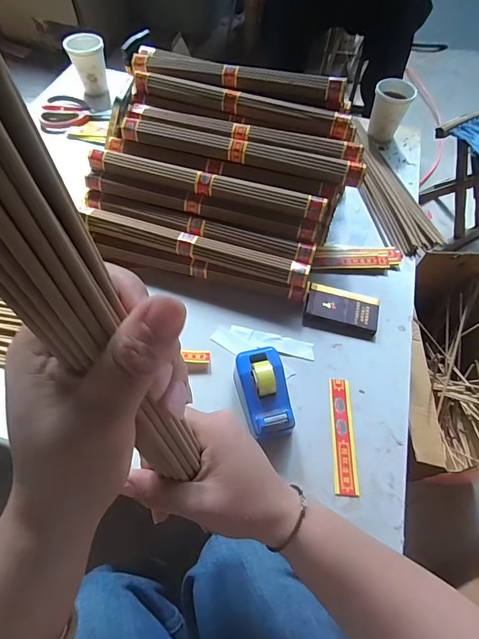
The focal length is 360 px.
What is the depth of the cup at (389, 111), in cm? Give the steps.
Opposite edges: (402, 79), (370, 137)
Real span ≈ 12.9 cm
Span in the image = √((402 − 370)² + (137 − 79)²) = 66 px
Distance from the camera = focal length × real span ÷ span in the image = 360 × 12.9 ÷ 66 = 70.4 cm
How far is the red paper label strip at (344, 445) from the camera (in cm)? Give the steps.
Opposite edges: (340, 379), (347, 497)
Real span ≈ 14.3 cm
Span in the image = √((347 − 340)² + (497 − 379)²) = 118 px
Distance from the camera = focal length × real span ÷ span in the image = 360 × 14.3 ÷ 118 = 43.6 cm
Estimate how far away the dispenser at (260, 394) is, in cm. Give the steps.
Opposite edges: (253, 349), (274, 436)
Real span ≈ 10.7 cm
Span in the image = √((274 − 253)² + (436 − 349)²) = 89 px
Distance from the camera = focal length × real span ÷ span in the image = 360 × 10.7 ÷ 89 = 43.3 cm
